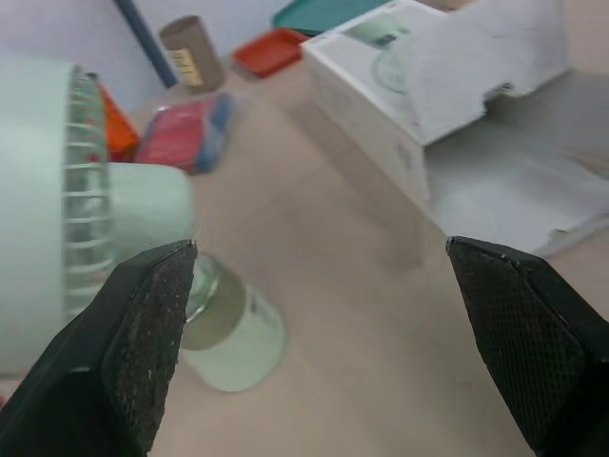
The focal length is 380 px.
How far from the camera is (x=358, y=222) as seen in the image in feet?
1.217

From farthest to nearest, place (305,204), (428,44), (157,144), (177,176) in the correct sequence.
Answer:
(157,144)
(305,204)
(428,44)
(177,176)

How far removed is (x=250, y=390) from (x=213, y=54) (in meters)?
0.532

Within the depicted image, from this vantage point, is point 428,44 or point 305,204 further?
point 305,204

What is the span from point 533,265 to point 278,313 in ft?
0.897

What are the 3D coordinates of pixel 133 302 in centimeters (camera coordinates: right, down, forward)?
(-2.9, 1.3, 6.3)

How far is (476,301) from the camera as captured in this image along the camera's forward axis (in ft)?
0.285

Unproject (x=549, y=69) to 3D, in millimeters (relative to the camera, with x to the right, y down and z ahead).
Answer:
(202, -129, 303)

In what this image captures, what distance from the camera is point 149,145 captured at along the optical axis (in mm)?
517

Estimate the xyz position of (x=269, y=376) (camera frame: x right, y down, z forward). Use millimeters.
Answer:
(-27, 119, 298)

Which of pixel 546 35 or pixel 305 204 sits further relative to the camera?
pixel 305 204

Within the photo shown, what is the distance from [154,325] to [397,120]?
0.286m

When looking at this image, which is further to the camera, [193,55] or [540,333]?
[193,55]

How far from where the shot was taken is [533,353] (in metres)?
0.067

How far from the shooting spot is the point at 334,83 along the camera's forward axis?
16.65 inches

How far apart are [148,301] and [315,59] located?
0.431 m

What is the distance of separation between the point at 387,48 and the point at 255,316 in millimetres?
314

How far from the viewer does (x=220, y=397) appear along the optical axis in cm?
29.6

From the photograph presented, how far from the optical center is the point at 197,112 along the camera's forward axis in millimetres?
539

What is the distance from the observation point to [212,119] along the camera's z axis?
1.715ft

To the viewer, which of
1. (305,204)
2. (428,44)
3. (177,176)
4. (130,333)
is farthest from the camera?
(305,204)

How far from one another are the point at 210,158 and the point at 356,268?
24.9cm

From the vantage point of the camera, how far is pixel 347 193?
15.81 inches
